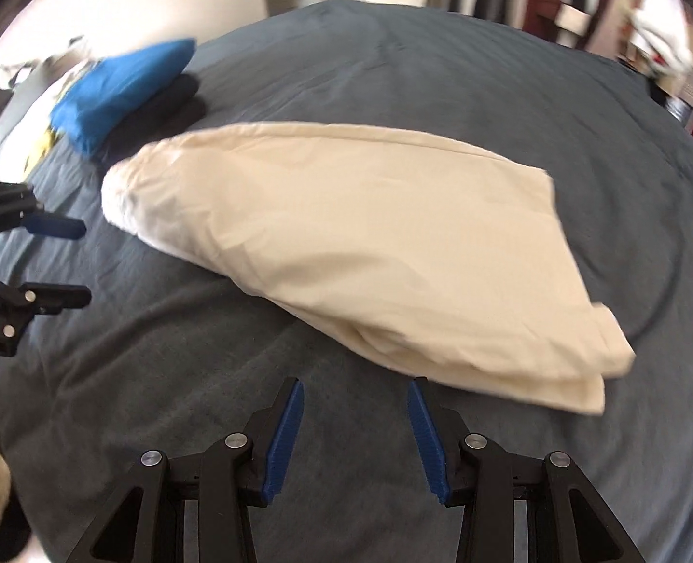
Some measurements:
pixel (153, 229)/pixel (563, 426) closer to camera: Pixel (563, 426)
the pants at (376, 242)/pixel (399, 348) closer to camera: Pixel (399, 348)
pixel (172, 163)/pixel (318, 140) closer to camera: Pixel (172, 163)
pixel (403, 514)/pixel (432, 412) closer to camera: Pixel (432, 412)
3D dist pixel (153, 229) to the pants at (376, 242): 16.2 cm
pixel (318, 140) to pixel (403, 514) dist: 27.6 cm
